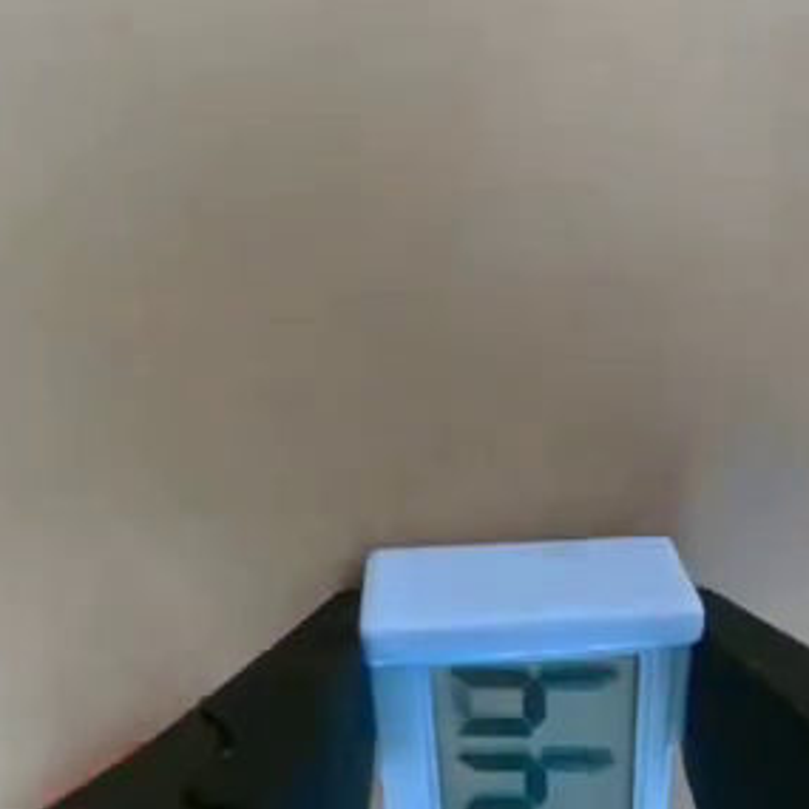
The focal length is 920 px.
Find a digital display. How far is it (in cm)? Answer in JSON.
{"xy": [529, 719], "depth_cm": 9.5}
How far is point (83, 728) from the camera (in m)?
0.113
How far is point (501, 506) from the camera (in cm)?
10.7
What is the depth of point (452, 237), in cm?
9.4
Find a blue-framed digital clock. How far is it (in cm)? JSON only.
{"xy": [529, 637], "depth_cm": 9.0}
